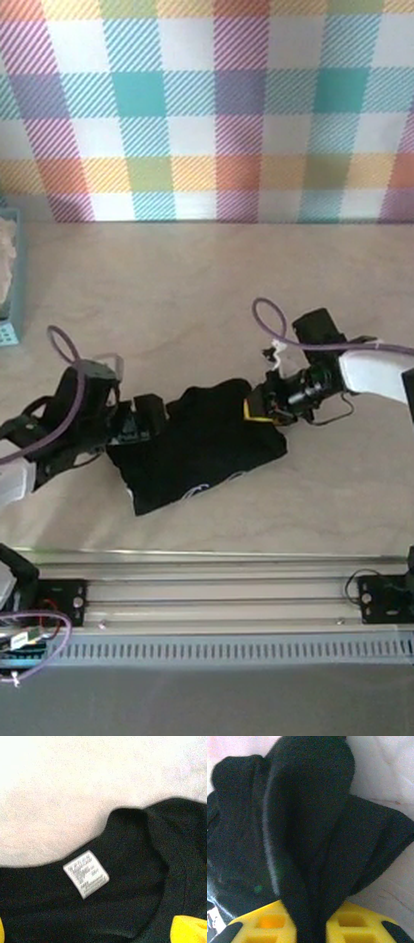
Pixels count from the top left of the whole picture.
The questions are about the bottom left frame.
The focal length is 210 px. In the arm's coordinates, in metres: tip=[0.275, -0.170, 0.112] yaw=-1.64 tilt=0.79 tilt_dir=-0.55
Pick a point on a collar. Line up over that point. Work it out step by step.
Collar: at (88, 933)
Going straight down, the gripper lands at: (41, 914)
Gap right in the picture: about 0.038 m
Gap up in the picture: about -0.016 m
Picture right, in the arm's axes = (cos(yaw), sin(yaw)) = (cos(-1.64), sin(-1.64)) = (-0.069, -0.998)
Picture up, in the arm's axes = (-sin(yaw), cos(yaw)) = (0.998, -0.069)
Move = gap right * picture right + gap up * picture up = 0.038 * (-0.069, -0.998) + (-0.016) * (0.998, -0.069) = (-0.019, -0.037) m
Goal = tip + move = (0.275, -0.170) + (-0.019, -0.037) = (0.256, -0.207) m
Distance to move = sqrt((-0.019)^2 + (-0.037)^2) = 0.042 m
Lined up before moving (within 0.02 m)? 0.042 >= 0.02, so no
